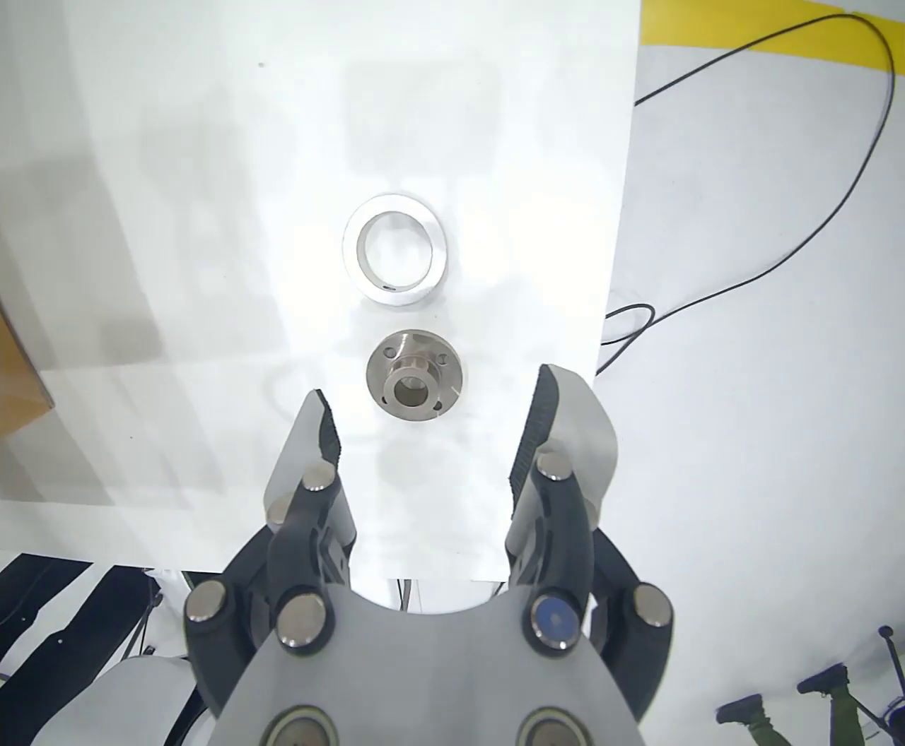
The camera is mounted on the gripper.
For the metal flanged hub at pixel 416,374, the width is 0.06 metres.
